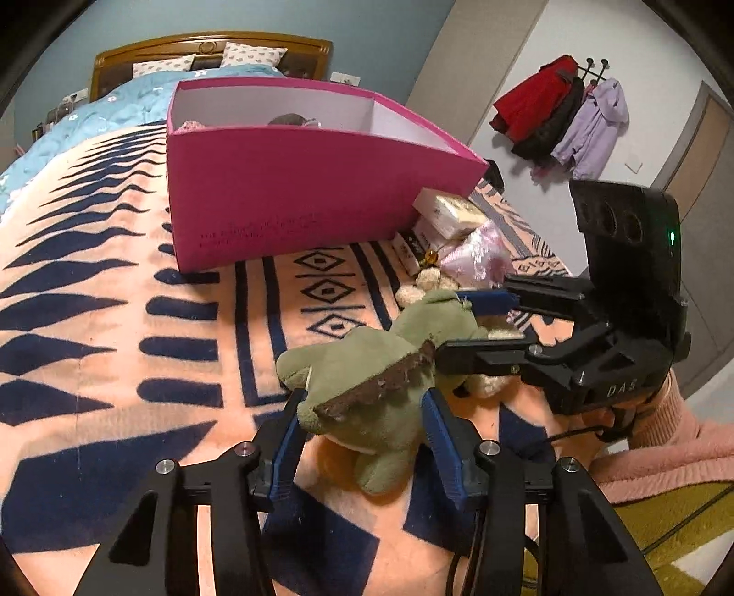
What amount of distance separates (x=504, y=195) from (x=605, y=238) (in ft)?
5.420

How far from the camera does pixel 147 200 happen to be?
0.189 metres

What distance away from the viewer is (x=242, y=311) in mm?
168

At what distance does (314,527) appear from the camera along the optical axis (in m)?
0.112

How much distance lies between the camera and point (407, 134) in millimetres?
321

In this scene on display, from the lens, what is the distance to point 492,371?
130 millimetres

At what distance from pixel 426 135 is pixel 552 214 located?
1359 millimetres

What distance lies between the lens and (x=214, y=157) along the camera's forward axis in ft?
0.366

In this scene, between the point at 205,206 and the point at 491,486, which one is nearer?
the point at 491,486

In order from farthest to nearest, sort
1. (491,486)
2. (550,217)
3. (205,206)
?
(550,217) > (205,206) > (491,486)

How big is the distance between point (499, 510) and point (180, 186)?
0.191 meters

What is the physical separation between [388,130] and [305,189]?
0.912ft

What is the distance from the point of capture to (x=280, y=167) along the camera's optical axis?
139 millimetres

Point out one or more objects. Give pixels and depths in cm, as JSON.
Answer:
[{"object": "green plush dinosaur", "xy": [376, 385], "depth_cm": 11.5}, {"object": "open pink box", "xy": [294, 193], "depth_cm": 16.0}]

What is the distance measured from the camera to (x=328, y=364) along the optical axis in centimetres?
12.4

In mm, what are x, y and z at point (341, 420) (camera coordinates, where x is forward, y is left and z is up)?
(108, 11, -39)

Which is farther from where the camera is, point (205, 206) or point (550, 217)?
point (550, 217)

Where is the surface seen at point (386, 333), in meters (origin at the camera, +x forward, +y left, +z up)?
(0.137, -0.008, -0.005)
